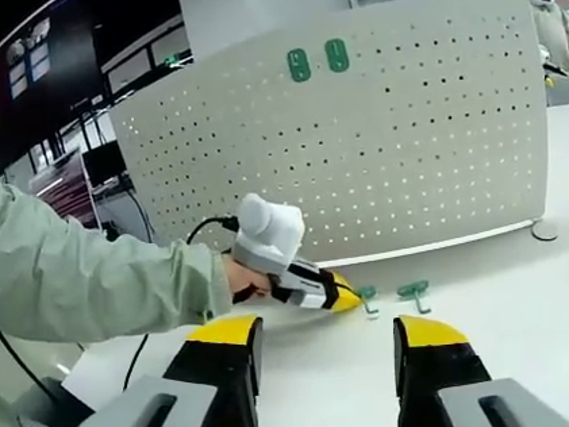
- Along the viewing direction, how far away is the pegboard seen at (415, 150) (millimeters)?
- Roughly 348 millimeters
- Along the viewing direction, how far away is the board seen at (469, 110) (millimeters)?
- Roughly 301 millimeters
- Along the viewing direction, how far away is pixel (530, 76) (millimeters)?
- Roughly 248 millimeters
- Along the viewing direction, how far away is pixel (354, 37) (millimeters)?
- Roughly 298 millimeters
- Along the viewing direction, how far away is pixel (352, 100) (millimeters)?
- Roughly 338 millimeters
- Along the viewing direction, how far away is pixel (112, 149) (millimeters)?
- Roughly 2524 millimeters
